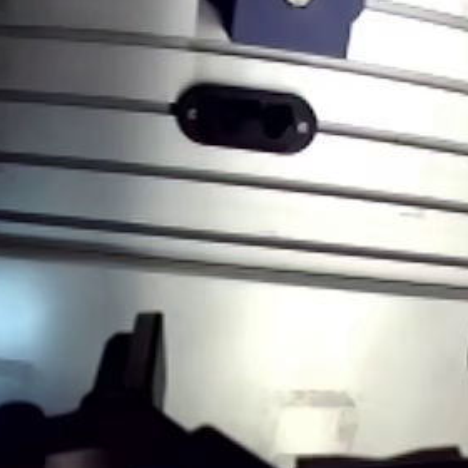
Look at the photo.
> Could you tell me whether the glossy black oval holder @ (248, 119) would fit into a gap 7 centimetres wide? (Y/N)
Y.
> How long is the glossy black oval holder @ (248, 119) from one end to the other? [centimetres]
11.0
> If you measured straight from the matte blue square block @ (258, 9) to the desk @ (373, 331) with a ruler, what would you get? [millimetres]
304
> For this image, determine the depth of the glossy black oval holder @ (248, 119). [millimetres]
457
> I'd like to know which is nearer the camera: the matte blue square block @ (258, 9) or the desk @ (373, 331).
matte blue square block
